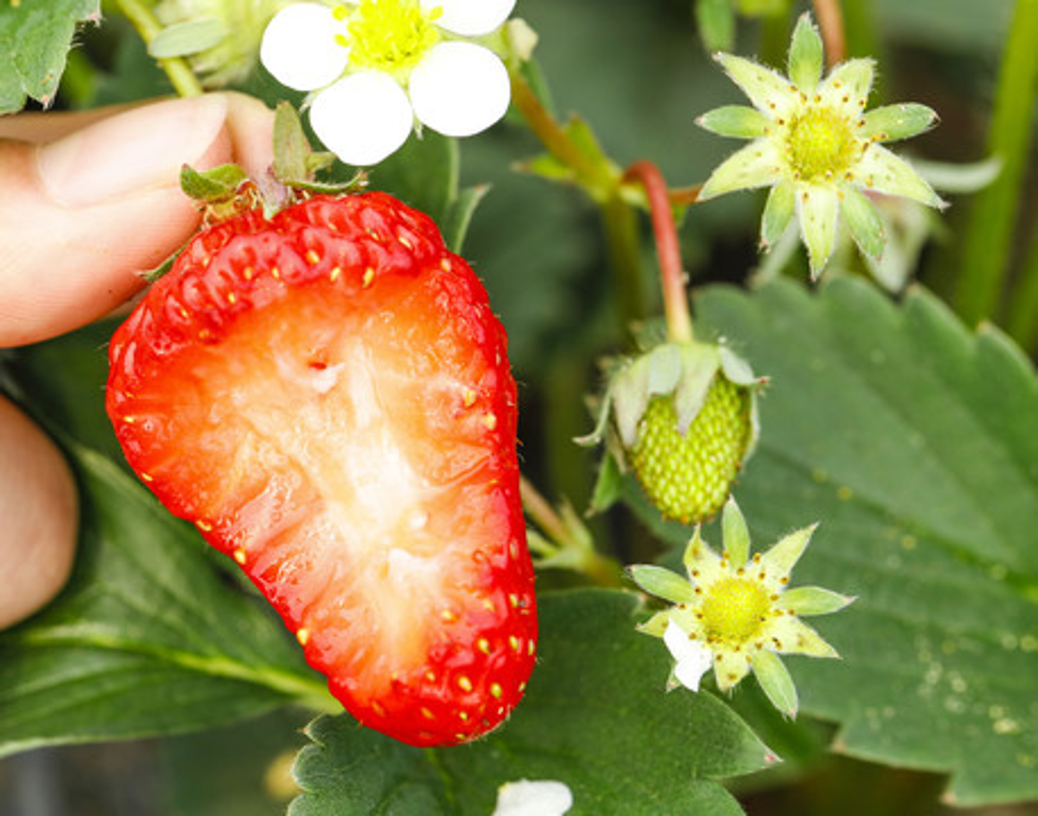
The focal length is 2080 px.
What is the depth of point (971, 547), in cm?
22.0
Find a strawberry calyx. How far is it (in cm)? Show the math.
Position in the image: (261, 193)
Opposite edges: (143, 273), (329, 153)
Apparent size = sqrt((329 - 143)**2 + (273 - 153)**2) = 221 px
True size ~ 1.8 cm
Depth = focal length * true size / apparent size = 2080 * 1.8 / 221 = 16.9 cm
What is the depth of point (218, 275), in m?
0.168
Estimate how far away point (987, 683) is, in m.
0.216
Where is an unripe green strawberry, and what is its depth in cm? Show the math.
Position in the image: (678, 427)
Opposite edges: (603, 508), (719, 345)
Apparent size = sqrt((719 - 603)**2 + (508 - 345)**2) = 200 px
True size ~ 1.8 cm
Depth = focal length * true size / apparent size = 2080 * 1.8 / 200 = 18.7 cm
